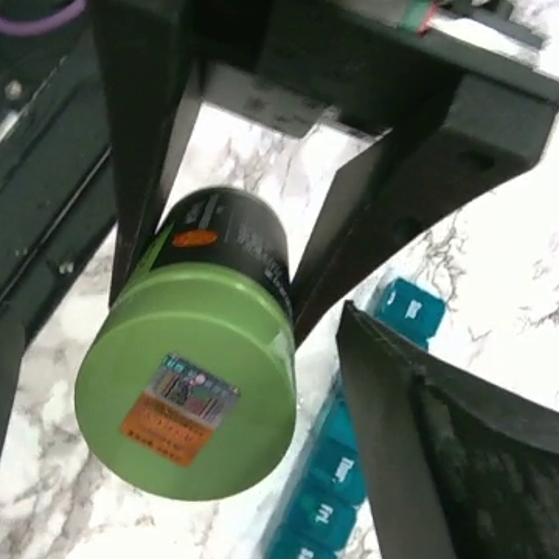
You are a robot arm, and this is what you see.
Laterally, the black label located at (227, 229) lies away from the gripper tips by 1.3 cm to the right.
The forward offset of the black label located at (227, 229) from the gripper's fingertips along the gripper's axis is 3.8 cm.
